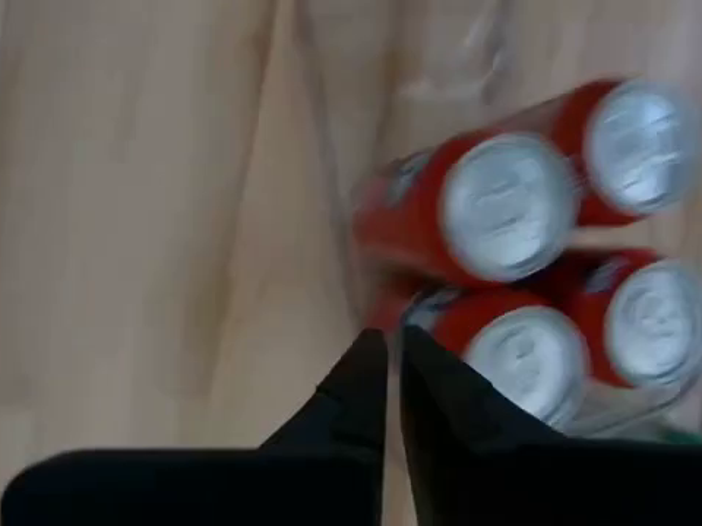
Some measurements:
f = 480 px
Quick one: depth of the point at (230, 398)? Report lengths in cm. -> 28.3 centimeters
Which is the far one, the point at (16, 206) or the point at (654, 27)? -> The point at (654, 27)
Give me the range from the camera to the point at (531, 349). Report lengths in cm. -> 18.4 centimeters
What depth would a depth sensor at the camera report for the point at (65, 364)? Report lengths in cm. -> 25.8 centimeters
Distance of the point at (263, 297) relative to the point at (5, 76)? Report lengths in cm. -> 18.2 centimeters
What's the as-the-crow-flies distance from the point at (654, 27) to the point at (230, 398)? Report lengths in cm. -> 38.5 centimeters
